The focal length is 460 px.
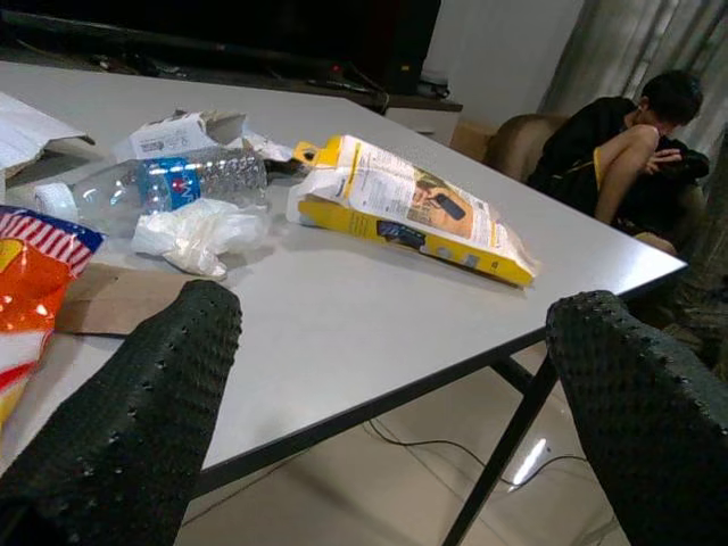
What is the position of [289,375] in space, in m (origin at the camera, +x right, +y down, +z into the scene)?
(-0.038, 0.057, 0.236)

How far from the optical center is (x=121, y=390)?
61mm

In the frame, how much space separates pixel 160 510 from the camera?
2.54 inches

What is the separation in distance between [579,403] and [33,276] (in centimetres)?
21.4

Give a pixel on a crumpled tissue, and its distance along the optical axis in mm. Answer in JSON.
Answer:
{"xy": [195, 233], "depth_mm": 288}

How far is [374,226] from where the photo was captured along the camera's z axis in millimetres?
381

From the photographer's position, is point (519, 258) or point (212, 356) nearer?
point (212, 356)

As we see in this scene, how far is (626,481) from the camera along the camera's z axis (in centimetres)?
7.3

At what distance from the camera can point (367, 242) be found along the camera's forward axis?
1.274ft

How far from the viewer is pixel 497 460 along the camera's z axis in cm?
71.6

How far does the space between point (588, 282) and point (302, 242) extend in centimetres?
26.5

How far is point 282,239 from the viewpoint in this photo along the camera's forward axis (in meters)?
0.36

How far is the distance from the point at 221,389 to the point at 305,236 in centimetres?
28.9

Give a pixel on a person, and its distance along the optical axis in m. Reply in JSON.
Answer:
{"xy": [626, 149], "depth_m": 1.461}

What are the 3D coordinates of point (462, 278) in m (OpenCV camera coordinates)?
(0.080, 0.011, 0.373)

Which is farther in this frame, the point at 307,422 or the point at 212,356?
the point at 307,422

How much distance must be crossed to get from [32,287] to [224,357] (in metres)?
0.15

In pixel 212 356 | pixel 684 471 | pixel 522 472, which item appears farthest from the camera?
pixel 522 472

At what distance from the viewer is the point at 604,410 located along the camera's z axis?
0.08 m
